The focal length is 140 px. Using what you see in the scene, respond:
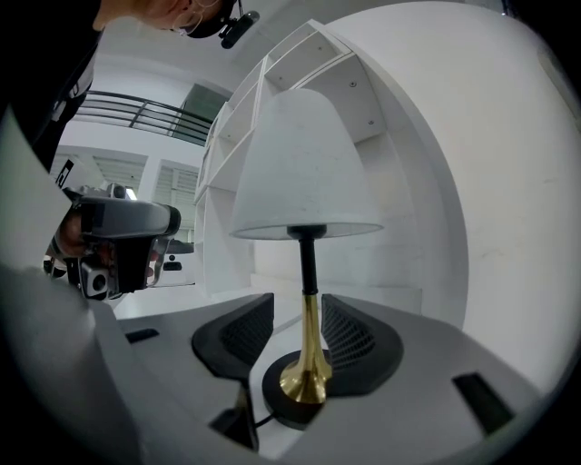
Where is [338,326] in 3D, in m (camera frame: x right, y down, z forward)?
(0.031, 0.068, 0.081)

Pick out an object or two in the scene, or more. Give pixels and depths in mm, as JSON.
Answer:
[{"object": "shade", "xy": [304, 173], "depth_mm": 93}]

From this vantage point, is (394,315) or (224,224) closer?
(394,315)

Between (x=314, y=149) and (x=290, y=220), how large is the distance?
0.060 meters

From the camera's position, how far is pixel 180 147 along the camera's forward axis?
1646 millimetres

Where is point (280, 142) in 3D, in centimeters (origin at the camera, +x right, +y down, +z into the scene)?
(-1.1, -7.2, 10.2)

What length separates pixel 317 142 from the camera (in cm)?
9.9

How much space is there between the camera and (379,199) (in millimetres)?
326

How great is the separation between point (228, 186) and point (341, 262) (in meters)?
0.581

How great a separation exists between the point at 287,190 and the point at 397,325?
0.337 feet

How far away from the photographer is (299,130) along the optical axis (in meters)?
0.102

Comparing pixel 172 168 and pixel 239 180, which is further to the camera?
pixel 172 168

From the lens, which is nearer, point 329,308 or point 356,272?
point 329,308

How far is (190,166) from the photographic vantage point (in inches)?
71.10

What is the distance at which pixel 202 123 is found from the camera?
2.128 meters

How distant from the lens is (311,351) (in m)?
0.122

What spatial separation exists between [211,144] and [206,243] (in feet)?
1.803

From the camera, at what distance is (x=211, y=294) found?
51.8cm
